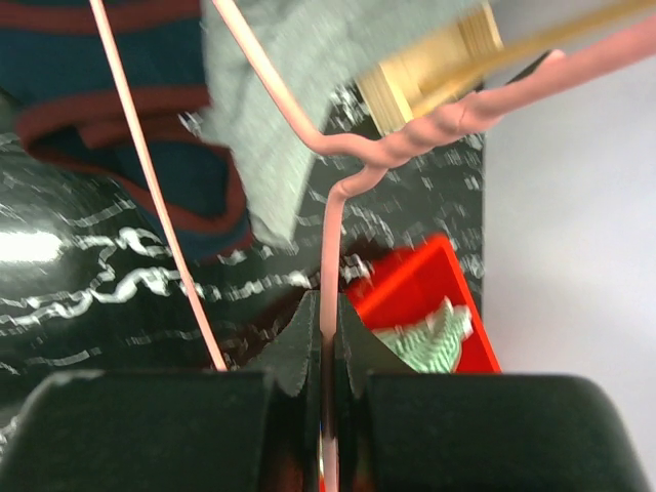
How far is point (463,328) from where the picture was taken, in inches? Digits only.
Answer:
20.5
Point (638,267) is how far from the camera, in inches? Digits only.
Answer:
18.9
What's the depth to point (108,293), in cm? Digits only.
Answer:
36.5
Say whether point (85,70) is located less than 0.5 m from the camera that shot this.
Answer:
yep
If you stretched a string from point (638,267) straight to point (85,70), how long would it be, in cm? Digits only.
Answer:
59.9
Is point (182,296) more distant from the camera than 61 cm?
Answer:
nope
